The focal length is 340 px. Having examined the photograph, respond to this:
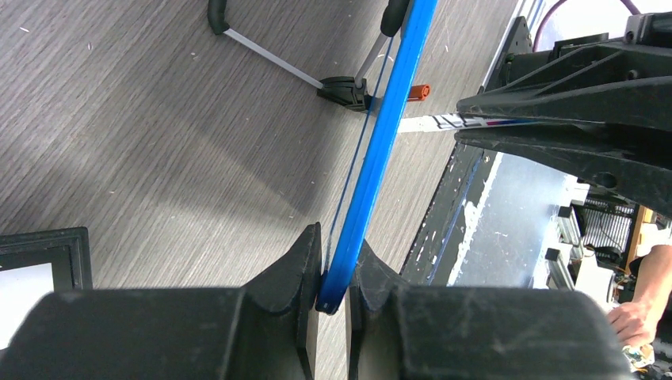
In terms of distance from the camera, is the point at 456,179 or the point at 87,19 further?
the point at 456,179

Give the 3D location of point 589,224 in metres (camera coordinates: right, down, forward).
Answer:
(2.526, 0.321, 3.373)

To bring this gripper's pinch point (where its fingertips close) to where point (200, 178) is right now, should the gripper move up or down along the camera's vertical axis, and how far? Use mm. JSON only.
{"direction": "up", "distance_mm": 27}

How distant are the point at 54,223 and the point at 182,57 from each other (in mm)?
117

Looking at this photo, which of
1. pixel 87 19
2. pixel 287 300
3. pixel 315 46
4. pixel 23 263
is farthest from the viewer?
pixel 315 46

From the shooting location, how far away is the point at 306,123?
279 millimetres

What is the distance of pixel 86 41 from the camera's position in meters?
0.18

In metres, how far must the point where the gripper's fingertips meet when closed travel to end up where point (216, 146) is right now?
0.12

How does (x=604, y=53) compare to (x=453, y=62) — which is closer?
(x=604, y=53)

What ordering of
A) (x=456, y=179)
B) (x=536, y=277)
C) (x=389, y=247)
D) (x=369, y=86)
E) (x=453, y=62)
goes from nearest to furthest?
(x=369, y=86) → (x=389, y=247) → (x=453, y=62) → (x=456, y=179) → (x=536, y=277)

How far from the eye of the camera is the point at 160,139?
206 mm

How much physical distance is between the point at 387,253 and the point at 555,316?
35.1cm

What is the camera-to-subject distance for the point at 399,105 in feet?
0.29

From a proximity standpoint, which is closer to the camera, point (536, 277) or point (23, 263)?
point (23, 263)

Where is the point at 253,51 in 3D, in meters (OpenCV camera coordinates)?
(-0.057, -0.099, 0.240)

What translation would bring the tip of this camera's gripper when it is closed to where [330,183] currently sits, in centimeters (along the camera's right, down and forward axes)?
(-0.2, -2.6, 15.7)

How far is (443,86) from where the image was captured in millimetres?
414

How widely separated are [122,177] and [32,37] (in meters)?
0.08

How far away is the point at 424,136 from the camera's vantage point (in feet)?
1.31

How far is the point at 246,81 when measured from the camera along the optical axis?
23.9 cm

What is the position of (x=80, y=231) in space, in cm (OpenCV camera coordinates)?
(-12.6, 1.9, 16.7)

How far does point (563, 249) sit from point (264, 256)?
86.6cm

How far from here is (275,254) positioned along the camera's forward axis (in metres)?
0.28

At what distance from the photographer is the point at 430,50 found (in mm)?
385

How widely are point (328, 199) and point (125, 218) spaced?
15.9 cm

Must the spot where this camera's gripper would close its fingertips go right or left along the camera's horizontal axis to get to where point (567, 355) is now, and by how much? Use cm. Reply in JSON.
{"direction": "right", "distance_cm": 2.3}

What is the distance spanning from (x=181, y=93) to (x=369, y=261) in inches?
6.81
